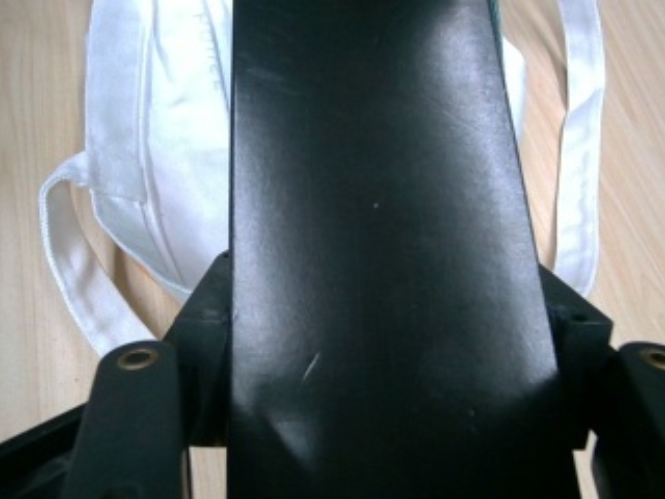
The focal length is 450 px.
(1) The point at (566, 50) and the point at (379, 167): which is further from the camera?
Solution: The point at (566, 50)
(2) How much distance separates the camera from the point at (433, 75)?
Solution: About 0.085 metres
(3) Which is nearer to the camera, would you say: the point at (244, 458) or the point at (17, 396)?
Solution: The point at (244, 458)
